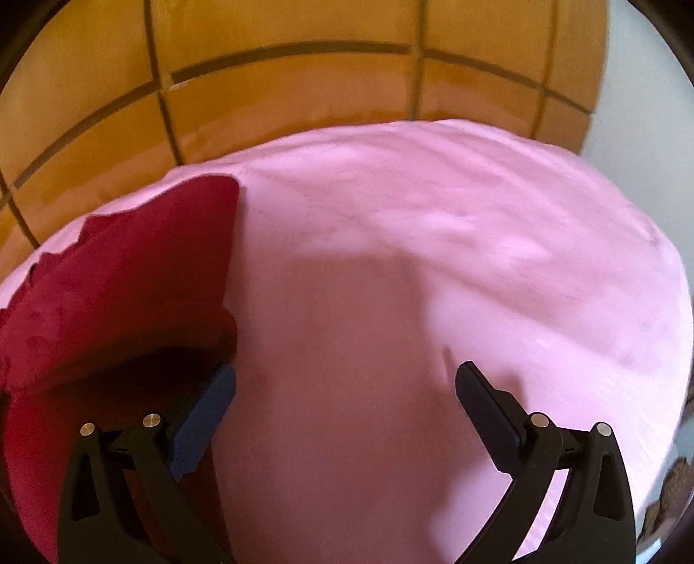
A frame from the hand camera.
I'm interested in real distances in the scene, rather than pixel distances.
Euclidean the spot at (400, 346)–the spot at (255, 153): 0.258 meters
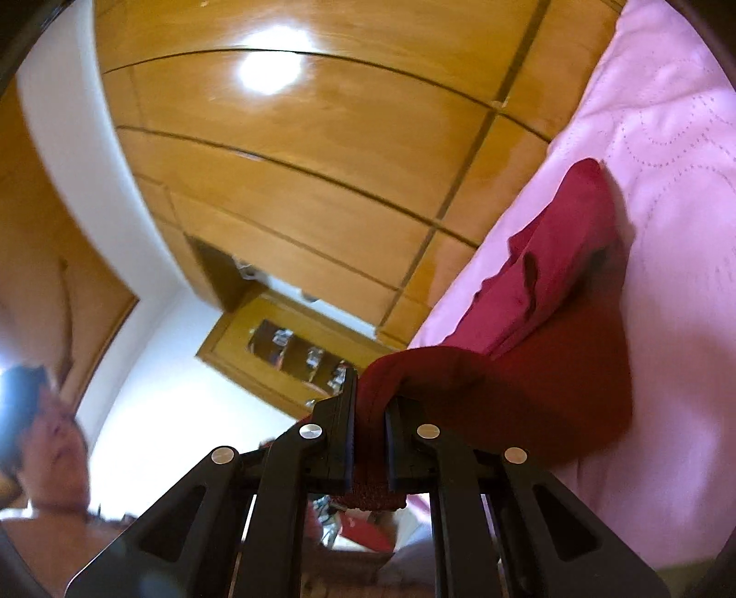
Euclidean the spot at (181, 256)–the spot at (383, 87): 1.927 meters
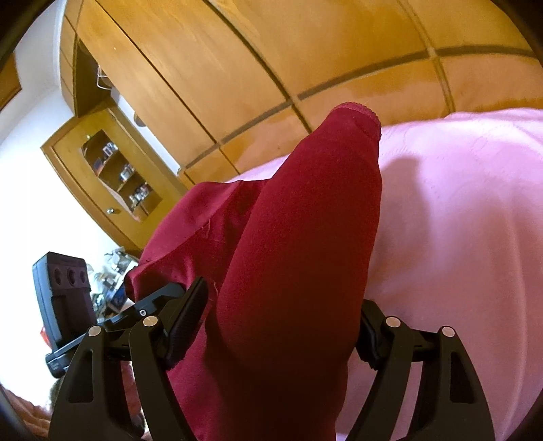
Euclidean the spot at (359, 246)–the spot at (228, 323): 0.070 meters
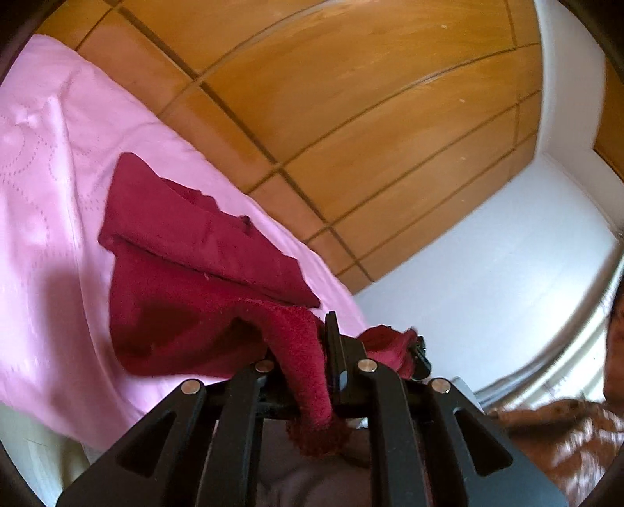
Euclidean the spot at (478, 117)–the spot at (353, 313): 1.097 meters
